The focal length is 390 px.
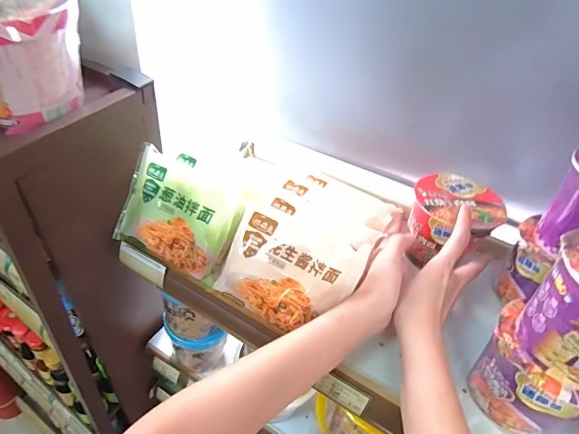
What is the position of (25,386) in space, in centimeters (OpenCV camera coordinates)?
(-75.0, 48.2, 99.5)

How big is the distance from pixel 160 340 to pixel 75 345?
0.178m

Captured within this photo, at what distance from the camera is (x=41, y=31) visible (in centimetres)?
34.4

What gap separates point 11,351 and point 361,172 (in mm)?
825

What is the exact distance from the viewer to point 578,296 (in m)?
0.310

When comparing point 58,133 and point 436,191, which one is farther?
point 436,191

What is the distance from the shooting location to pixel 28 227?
1.303ft

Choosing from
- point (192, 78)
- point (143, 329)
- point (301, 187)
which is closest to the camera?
point (301, 187)

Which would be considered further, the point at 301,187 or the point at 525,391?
the point at 301,187

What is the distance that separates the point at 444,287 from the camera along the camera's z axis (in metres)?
0.439

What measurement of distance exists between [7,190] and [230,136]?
41.4 cm

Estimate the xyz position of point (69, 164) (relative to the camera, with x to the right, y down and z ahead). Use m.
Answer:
(-0.242, -0.057, 0.406)

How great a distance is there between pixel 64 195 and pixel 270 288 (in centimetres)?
25.6

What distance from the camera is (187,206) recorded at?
461 mm

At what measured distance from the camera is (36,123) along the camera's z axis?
0.387 meters

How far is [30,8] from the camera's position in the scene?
348 millimetres

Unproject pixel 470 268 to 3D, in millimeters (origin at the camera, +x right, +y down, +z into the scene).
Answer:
(205, 62, 485)

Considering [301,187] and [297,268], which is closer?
[297,268]

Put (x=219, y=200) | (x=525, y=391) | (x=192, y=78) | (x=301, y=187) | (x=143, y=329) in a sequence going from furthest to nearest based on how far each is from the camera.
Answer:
1. (x=143, y=329)
2. (x=192, y=78)
3. (x=301, y=187)
4. (x=219, y=200)
5. (x=525, y=391)

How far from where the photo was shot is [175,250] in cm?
47.1

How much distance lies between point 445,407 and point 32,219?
1.464ft

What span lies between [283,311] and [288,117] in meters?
0.335

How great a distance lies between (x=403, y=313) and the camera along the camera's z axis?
1.369 feet
